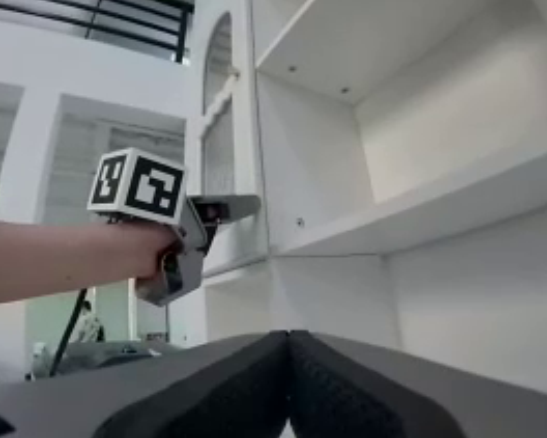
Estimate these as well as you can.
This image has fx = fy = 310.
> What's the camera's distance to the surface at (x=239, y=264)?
~48.3 centimeters
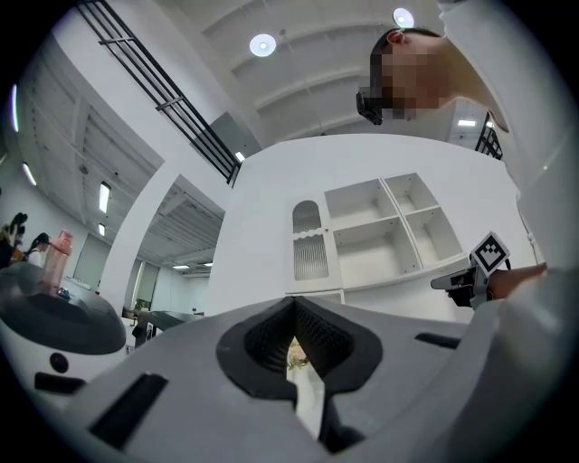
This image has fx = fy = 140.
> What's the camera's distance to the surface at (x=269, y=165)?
~192.6 centimeters
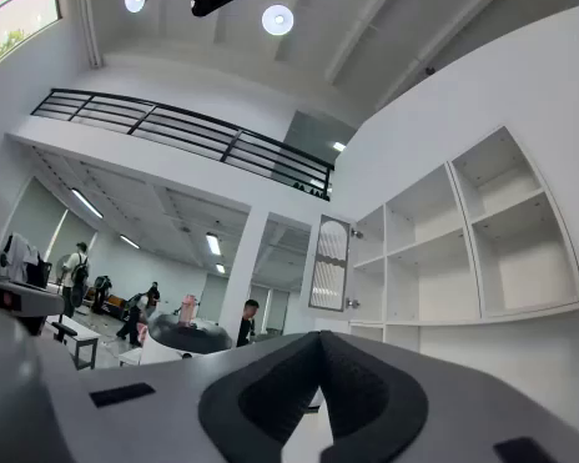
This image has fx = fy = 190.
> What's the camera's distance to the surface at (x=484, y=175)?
~54.8 centimeters
